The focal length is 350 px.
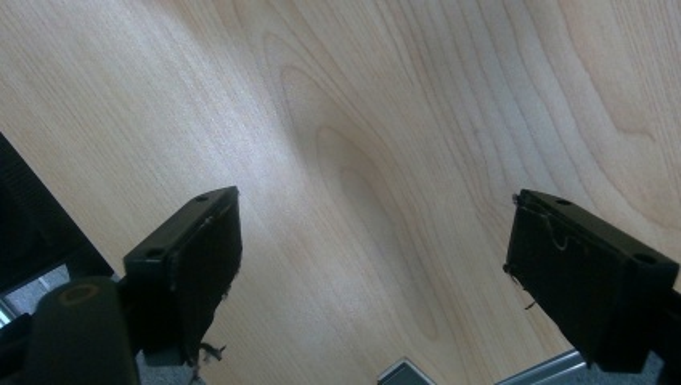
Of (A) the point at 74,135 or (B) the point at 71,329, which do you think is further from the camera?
(A) the point at 74,135

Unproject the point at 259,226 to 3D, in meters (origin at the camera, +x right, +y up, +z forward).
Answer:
(-0.039, -0.017, 0.169)

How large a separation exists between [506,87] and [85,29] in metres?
0.182

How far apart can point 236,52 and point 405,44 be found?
7.2 centimetres

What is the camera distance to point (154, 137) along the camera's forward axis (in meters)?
0.157

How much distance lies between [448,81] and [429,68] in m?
0.010

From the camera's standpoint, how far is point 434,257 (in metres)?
0.174

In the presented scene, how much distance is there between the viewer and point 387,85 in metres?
0.153

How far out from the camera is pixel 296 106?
155mm

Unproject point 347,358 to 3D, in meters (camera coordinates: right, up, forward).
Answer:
(0.004, -0.090, 0.188)

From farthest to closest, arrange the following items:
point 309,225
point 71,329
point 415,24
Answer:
1. point 309,225
2. point 415,24
3. point 71,329

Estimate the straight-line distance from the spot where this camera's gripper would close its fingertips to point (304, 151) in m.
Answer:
0.059

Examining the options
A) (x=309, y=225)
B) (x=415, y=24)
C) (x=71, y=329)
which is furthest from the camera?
(x=309, y=225)

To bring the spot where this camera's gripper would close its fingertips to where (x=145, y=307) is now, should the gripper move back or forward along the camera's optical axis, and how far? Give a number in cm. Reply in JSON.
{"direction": "back", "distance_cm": 4.8}

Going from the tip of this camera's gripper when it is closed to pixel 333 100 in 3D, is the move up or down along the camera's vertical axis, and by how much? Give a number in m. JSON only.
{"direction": "up", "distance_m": 0.047}

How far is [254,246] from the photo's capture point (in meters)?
0.171

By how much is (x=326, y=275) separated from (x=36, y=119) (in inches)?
5.90

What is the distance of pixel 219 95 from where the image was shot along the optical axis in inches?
6.02

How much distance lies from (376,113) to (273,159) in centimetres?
5.1

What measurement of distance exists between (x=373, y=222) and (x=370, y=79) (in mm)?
66

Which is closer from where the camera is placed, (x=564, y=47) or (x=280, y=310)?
(x=564, y=47)

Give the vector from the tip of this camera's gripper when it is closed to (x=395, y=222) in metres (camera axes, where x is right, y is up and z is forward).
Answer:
(0.018, -0.008, 0.057)

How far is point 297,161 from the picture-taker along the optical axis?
0.528ft

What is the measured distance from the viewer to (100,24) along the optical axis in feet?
0.476

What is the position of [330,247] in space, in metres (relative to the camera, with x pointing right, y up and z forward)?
(-0.005, -0.027, 0.172)

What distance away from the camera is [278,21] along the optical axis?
0.477ft
